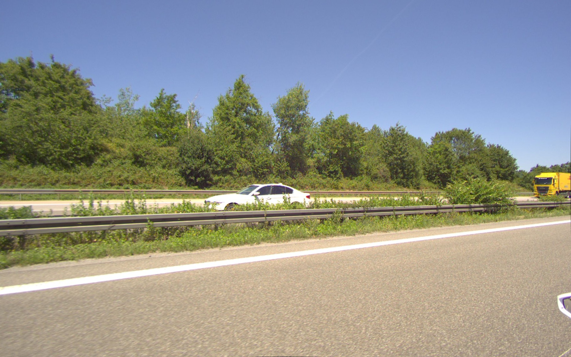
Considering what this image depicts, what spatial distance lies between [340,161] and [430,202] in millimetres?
27797

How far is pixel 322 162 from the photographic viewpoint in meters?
39.9

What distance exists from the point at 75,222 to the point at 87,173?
74.4 ft

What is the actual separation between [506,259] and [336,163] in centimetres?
3387

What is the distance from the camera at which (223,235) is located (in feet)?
23.6

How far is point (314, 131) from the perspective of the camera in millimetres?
40997

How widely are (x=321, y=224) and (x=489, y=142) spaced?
278 feet

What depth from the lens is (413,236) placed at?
799 centimetres

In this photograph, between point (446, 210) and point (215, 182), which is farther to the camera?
point (215, 182)

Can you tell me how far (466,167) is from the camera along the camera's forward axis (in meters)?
54.5

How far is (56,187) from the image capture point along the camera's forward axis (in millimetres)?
20332

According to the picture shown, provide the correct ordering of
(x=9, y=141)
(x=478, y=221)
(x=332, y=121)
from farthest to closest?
(x=332, y=121), (x=9, y=141), (x=478, y=221)

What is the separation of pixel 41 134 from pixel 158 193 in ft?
38.9

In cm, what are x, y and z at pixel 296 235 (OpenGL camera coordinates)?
(25, -142, -785)

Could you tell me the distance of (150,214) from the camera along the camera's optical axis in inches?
269

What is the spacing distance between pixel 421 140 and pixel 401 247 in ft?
174

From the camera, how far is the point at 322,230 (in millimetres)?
8340

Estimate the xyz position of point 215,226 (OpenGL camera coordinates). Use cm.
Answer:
(-192, -118, -781)

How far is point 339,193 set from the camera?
581 inches

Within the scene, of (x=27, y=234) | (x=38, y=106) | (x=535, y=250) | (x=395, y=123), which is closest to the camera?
(x=27, y=234)

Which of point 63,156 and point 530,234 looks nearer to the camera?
point 530,234

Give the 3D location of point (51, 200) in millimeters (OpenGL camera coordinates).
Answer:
(-14687, -1162, -18171)

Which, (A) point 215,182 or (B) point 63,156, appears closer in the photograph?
(B) point 63,156
